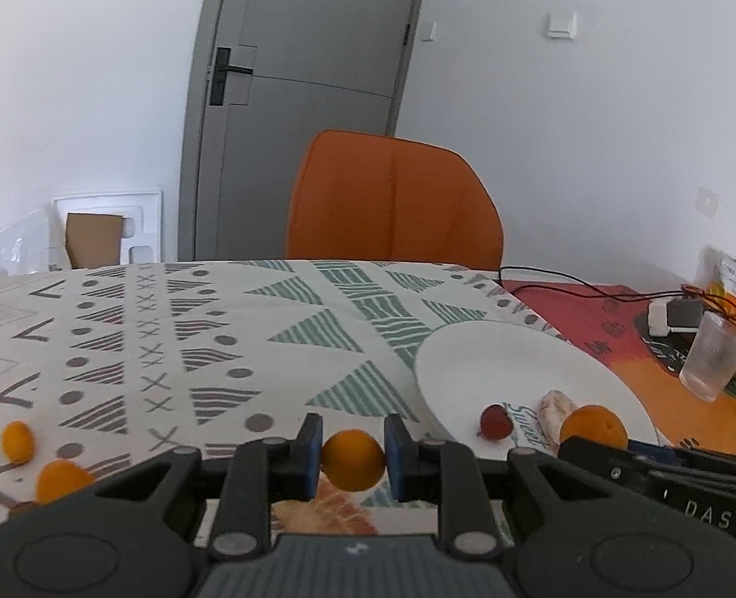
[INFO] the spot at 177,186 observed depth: 1463 millimetres
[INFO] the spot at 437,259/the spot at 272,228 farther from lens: the spot at 272,228
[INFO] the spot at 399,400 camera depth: 301 millimetres
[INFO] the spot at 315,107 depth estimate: 1545 millimetres
